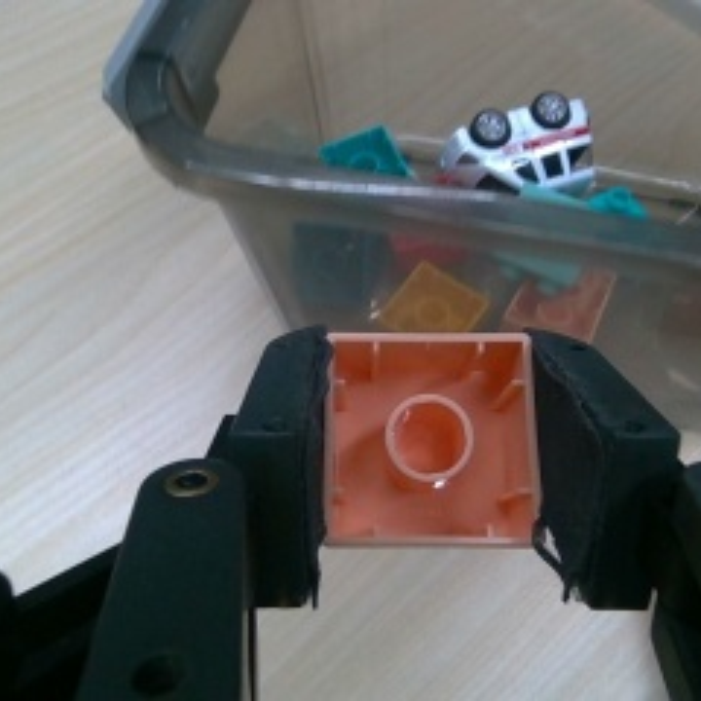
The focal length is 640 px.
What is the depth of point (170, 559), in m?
0.06
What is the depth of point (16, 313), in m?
0.28
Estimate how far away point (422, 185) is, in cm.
13.9
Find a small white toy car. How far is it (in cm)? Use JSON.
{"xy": [524, 147], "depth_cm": 25.8}
